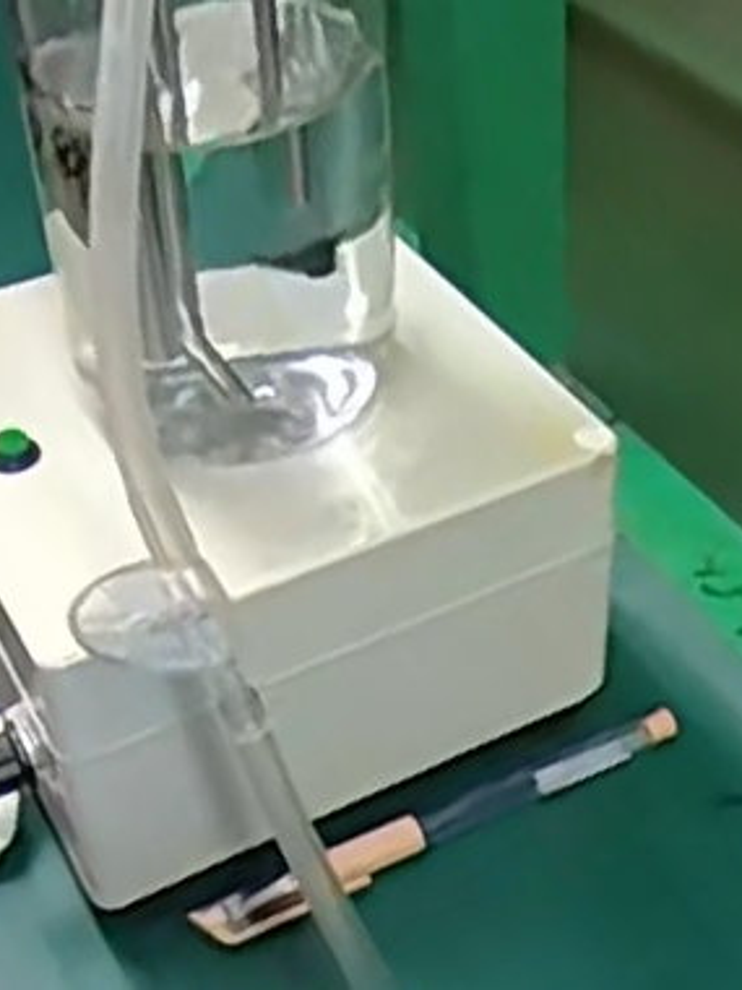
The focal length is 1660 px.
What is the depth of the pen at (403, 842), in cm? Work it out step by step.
Opposite edges: (204, 933), (675, 717)
Actual span across the view ≈ 14.6 cm
Span in the image = √((675 - 204)² + (933 - 717)²) = 518 px
Distance = focal length × actual span / span in the image = 1660 × 14.6 / 518 = 46.8 cm
